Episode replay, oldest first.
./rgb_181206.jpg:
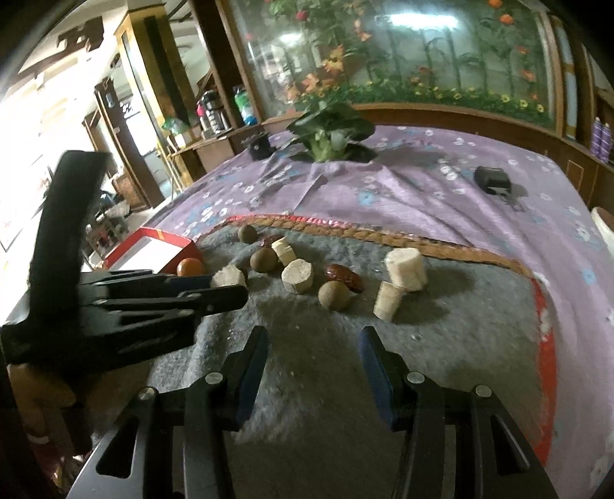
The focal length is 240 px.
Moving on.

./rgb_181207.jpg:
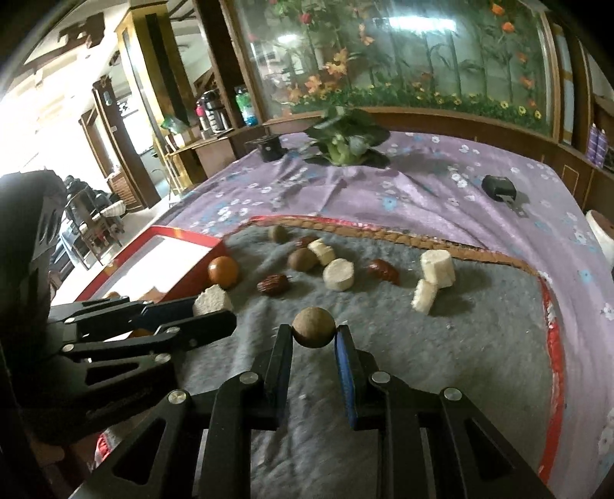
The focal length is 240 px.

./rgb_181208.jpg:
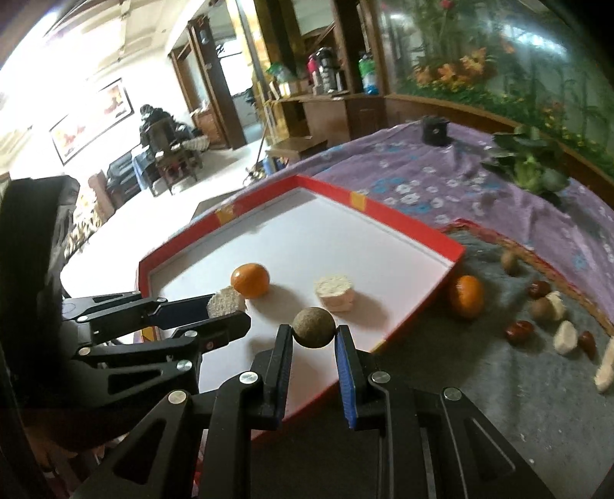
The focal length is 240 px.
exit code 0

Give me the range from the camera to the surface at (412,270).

7.8 inches

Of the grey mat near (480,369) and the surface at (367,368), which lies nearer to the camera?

the surface at (367,368)

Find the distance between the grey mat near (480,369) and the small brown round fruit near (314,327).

5.2 inches

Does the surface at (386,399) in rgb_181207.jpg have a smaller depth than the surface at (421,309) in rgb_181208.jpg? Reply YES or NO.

YES

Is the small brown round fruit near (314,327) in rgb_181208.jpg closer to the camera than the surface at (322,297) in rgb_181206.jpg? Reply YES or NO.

YES

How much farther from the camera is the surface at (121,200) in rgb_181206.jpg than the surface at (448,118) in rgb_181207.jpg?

85.3 inches

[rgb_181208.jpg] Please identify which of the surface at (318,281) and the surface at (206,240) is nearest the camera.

the surface at (318,281)

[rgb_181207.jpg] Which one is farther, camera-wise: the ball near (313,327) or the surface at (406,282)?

the surface at (406,282)

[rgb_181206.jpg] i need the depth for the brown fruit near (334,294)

6.6 inches

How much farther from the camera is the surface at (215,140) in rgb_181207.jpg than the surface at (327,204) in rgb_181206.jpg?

41.9 inches

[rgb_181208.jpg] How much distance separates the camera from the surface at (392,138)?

17.4 inches

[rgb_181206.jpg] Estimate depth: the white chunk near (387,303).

6.0 inches

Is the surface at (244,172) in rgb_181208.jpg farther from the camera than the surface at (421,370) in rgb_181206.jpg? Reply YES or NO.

YES

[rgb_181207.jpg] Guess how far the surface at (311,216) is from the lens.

11.6 inches

